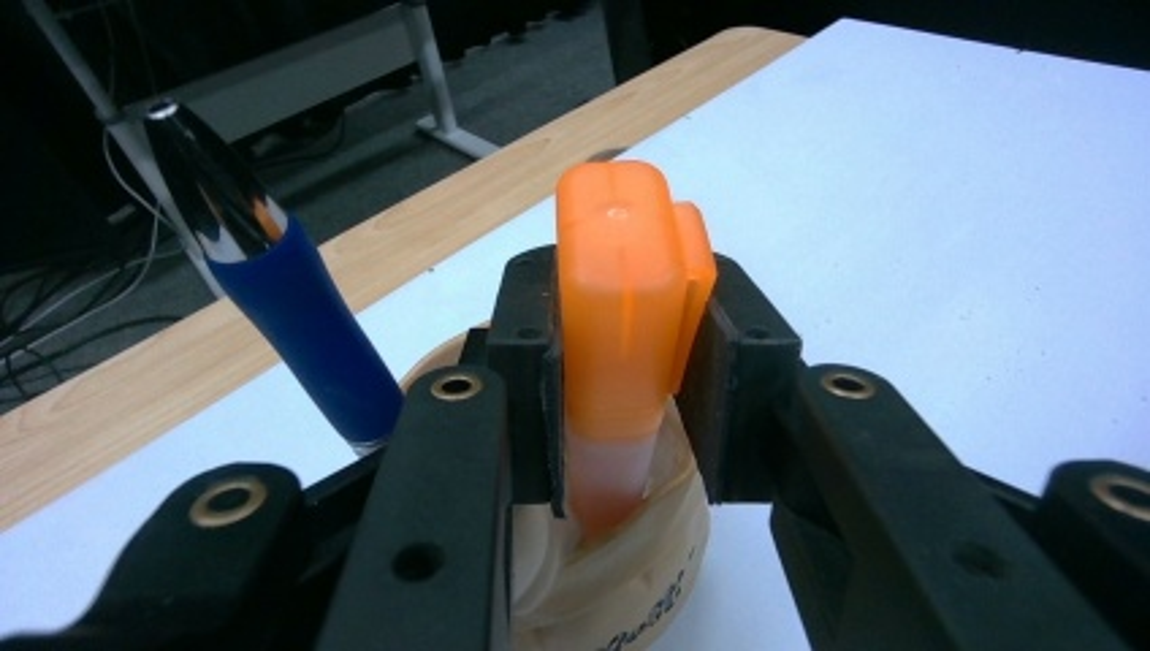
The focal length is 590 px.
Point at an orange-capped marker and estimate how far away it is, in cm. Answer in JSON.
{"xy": [617, 310], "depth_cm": 8.3}
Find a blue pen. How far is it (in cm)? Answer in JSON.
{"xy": [307, 326], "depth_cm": 7.5}
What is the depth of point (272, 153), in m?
1.87
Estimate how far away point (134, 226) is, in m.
1.46
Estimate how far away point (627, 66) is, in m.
1.37
